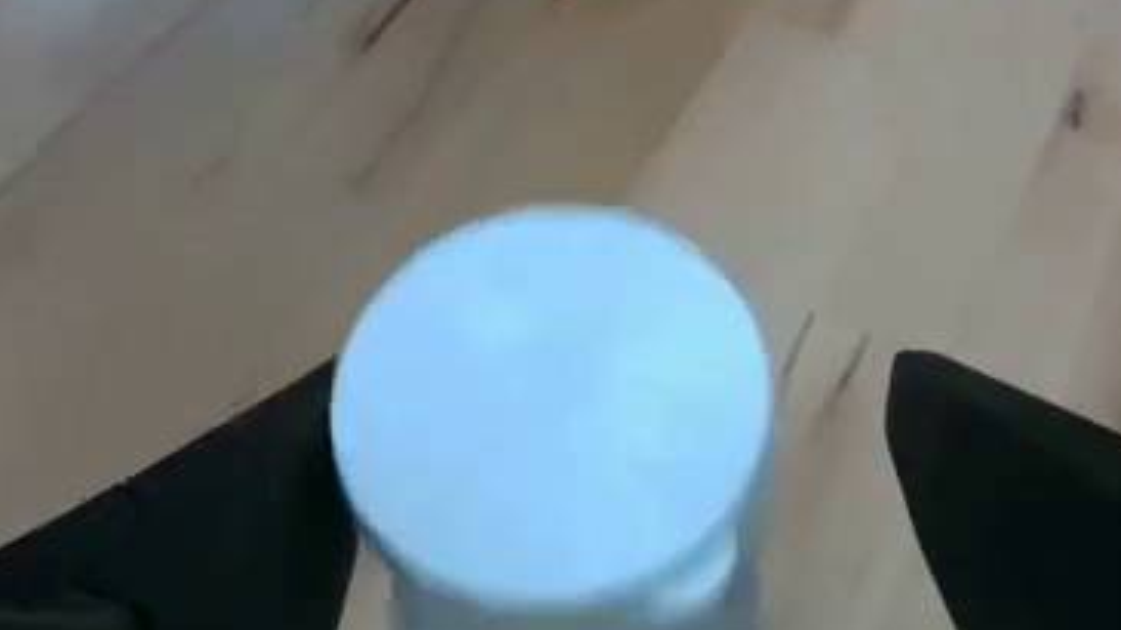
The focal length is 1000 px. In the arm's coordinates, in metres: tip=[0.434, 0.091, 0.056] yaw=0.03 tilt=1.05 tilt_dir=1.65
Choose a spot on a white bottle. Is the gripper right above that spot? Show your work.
White bottle: at (551, 407)
Spot straight below the gripper: (629, 402)
Gap right in the image ~ -0.007 m
Gap up in the image ~ -0.013 m
Image right, in the arm's axes = (cos(yaw), sin(yaw)) = (cos(0.03), sin(0.03)) = (1.000, 0.030)
Image up, in the arm's axes = (-sin(yaw), cos(yaw)) = (-0.030, 1.000)
Move = gap right * image right + gap up * image up = -0.007 * (1.000, 0.030) + (-0.013) * (-0.030, 1.000) = (-0.007, -0.013) m
New position = tip + move = (0.434, 0.091) + (-0.007, -0.013) = (0.427, 0.078) m
Distance to move = sqrt((-0.007)**2 + (-0.013)**2) = 0.015 m
Lined up (within 0.02 m)? 0.015 < 0.02, so yes
